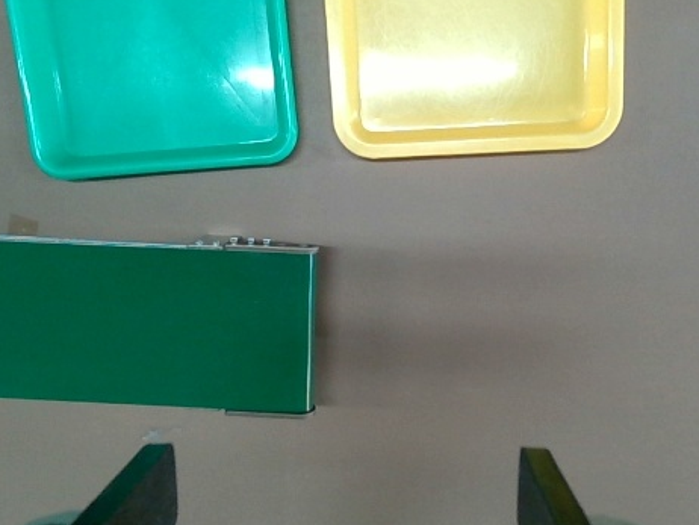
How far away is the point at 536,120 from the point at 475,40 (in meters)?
0.10

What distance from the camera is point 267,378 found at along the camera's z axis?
54.5 centimetres

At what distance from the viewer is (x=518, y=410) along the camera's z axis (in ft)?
1.97

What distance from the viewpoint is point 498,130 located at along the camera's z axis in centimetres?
54.4

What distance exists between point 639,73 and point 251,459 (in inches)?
21.65

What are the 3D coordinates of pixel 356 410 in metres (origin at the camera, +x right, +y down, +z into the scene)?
(0.008, 0.154, 0.614)

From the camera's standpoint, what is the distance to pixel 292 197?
1.895 feet

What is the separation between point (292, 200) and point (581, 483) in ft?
1.39

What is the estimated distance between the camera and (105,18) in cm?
56.0

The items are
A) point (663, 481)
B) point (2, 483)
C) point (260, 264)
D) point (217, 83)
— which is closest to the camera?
point (260, 264)

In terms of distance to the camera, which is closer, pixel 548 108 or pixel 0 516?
pixel 548 108

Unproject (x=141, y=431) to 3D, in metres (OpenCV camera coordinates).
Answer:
(-0.219, 0.179, 0.638)

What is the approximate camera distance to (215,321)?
0.54 m

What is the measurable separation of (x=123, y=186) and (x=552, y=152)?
1.379ft

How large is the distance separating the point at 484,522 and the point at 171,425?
1.149ft

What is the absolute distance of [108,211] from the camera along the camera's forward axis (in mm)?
596

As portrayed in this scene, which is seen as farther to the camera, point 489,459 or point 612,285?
point 489,459

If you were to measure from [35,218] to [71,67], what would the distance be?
15.4 cm

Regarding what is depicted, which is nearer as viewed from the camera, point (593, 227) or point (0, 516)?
point (593, 227)

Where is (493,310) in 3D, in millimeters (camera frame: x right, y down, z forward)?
(146, 49, 582)

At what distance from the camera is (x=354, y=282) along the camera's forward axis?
23.15 inches

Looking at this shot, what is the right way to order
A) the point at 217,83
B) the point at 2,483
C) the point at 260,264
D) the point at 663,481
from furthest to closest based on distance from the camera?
the point at 2,483, the point at 663,481, the point at 217,83, the point at 260,264

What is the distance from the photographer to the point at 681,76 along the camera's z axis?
52.4 centimetres
